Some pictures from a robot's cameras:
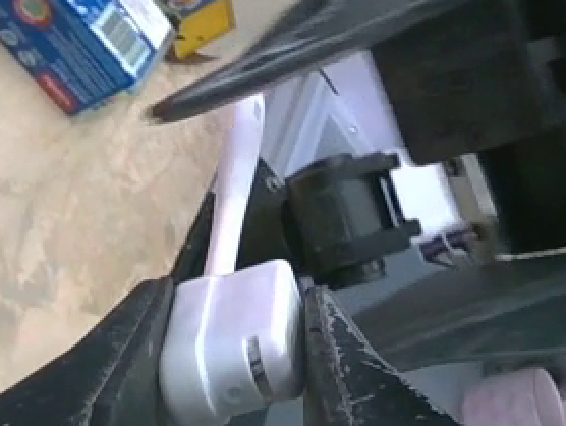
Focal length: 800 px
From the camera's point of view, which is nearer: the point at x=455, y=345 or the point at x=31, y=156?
That would be the point at x=455, y=345.
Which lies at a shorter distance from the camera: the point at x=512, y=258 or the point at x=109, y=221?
That would be the point at x=512, y=258.
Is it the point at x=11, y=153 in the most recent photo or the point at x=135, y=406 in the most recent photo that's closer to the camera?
It's the point at x=135, y=406 in the most recent photo.
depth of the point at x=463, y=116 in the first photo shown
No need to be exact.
21 centimeters or so.
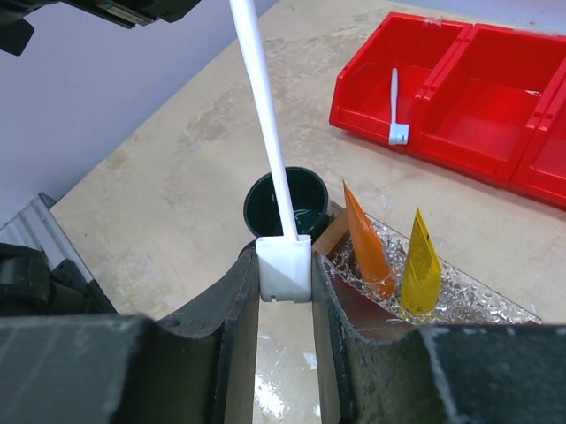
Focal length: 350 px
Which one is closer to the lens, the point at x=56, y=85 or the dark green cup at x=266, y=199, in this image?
Should be the dark green cup at x=266, y=199.
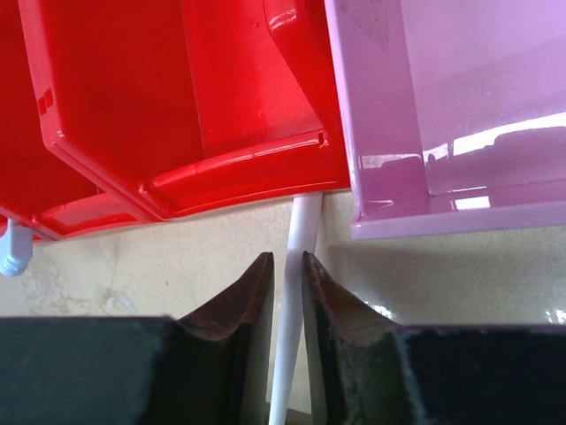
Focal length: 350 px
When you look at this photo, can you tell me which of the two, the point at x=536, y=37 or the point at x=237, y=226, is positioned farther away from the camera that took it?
The point at x=237, y=226 is farther.
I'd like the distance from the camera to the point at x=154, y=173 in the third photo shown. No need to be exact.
The camera is 17 centimeters from the point at x=154, y=173 in the third photo shown.
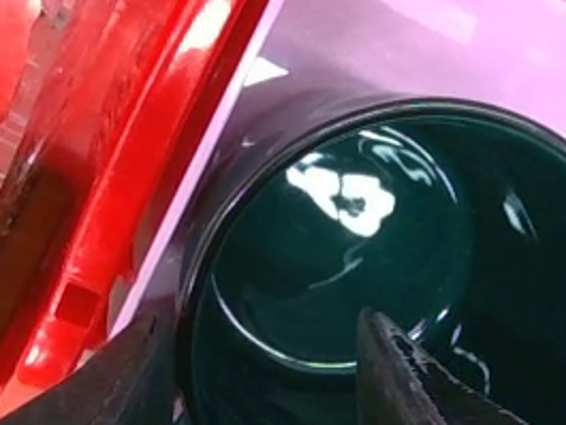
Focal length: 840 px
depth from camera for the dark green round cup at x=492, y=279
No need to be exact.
Close to 20 centimeters.
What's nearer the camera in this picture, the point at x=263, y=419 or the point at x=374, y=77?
The point at x=263, y=419 is in front.
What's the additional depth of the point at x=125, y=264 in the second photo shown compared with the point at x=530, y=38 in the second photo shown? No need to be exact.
12 centimeters.
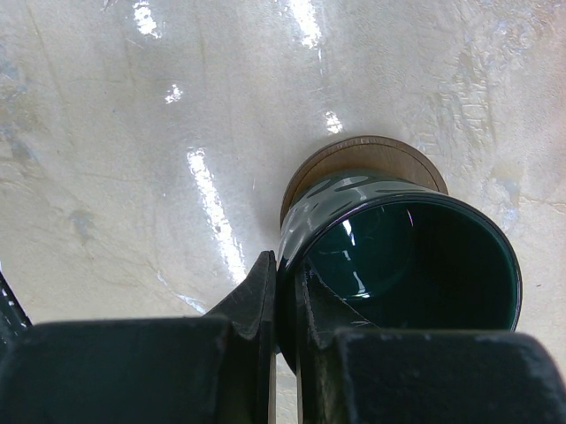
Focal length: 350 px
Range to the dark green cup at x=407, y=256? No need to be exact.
The depth is 21 centimeters.
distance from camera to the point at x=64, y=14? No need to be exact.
The depth is 20 centimeters.
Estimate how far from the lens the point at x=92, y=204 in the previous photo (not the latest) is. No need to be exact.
I'd say 15 centimeters.
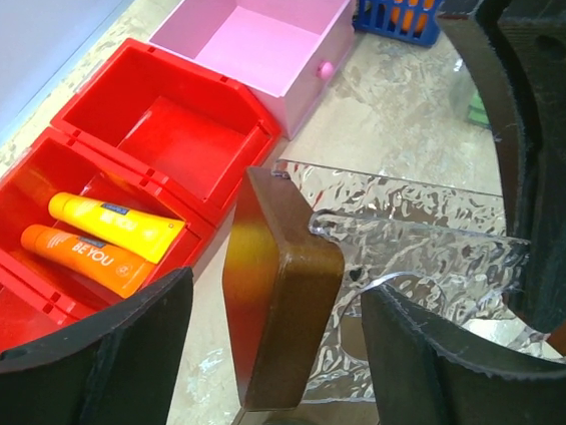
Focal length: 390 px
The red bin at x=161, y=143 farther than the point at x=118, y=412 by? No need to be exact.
35 centimeters behind.
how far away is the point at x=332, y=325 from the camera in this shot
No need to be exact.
Close to 13 centimeters.
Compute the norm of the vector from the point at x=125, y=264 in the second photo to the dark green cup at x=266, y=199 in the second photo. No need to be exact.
The distance is about 27 centimeters.
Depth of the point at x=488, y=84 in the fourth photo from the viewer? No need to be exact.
Looks like 24 centimeters.
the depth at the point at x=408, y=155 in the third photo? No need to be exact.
12 centimeters from the camera.
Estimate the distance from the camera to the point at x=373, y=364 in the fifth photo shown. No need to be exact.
The camera is 3 centimeters from the point at x=373, y=364 in the fifth photo shown.
